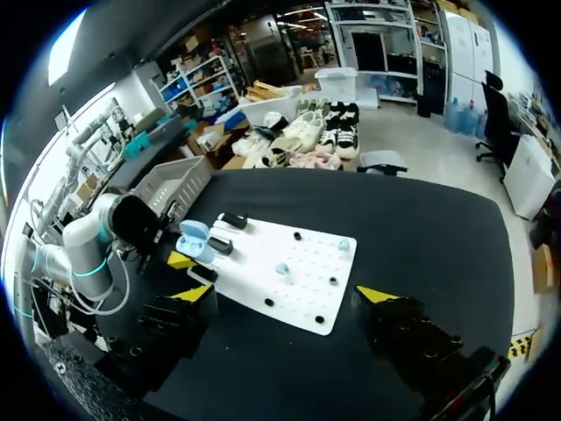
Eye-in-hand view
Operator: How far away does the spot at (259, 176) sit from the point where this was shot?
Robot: approximately 468 mm
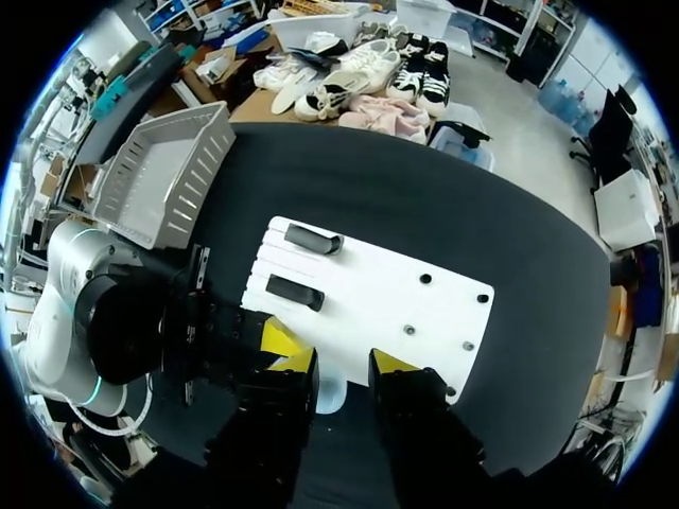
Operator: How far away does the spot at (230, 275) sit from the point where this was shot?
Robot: approximately 272 mm
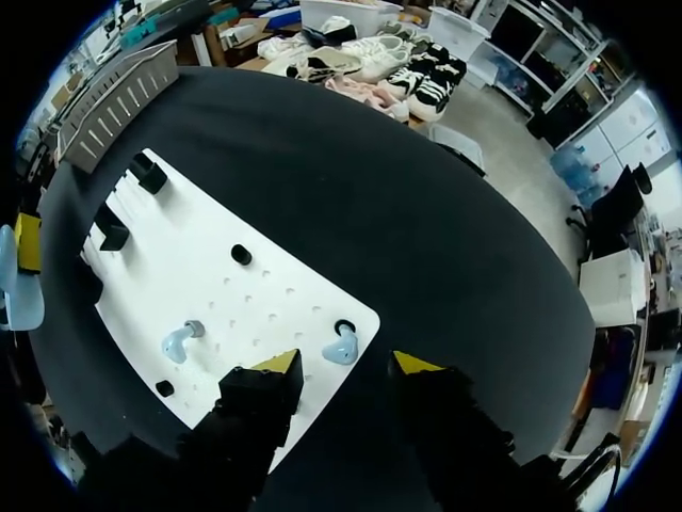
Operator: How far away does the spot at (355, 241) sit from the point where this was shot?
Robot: approximately 158 mm
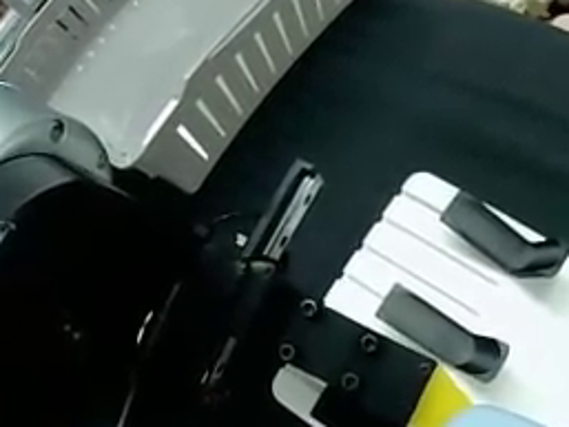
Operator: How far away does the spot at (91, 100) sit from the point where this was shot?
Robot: approximately 469 mm
